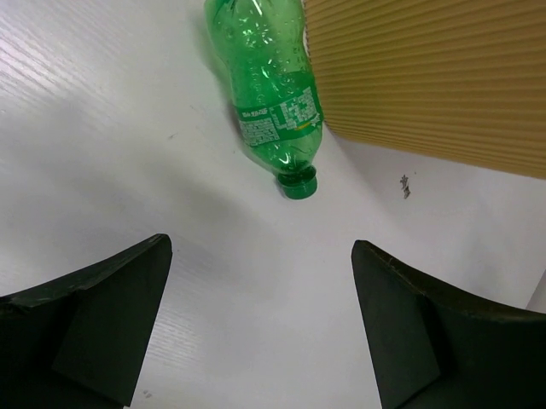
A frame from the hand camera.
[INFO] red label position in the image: Red label not visible
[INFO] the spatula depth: No spatula visible
[INFO] measured depth of the green bottle: 21.2 cm
